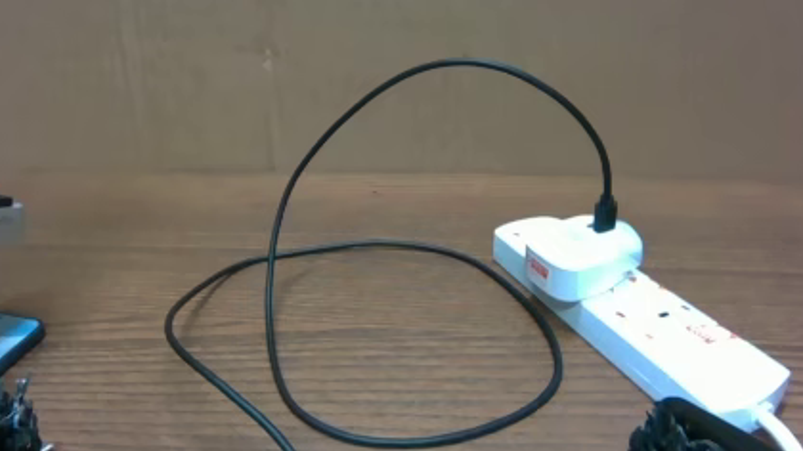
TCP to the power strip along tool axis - 19.3 centimeters
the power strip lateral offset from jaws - 18.0 centimeters to the right
